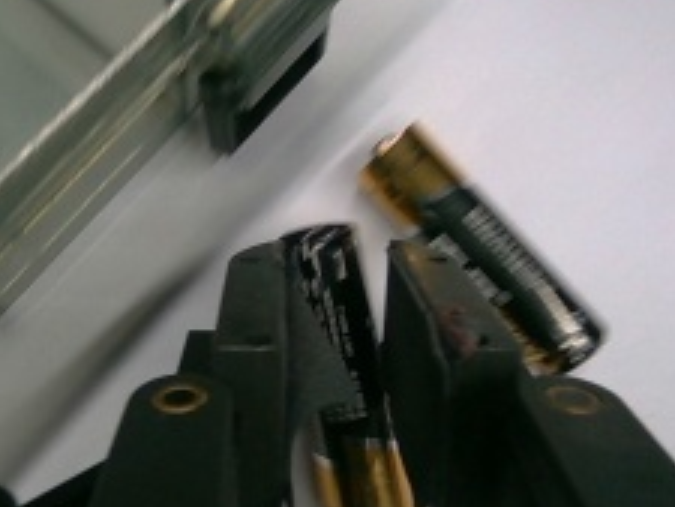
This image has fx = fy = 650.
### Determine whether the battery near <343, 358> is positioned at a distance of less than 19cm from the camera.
Yes

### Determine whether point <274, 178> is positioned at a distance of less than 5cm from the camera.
No

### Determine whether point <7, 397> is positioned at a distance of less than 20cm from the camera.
Yes

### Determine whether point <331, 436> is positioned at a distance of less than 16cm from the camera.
Yes

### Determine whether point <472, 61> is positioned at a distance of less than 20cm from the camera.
Yes

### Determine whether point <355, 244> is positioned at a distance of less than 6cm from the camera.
No

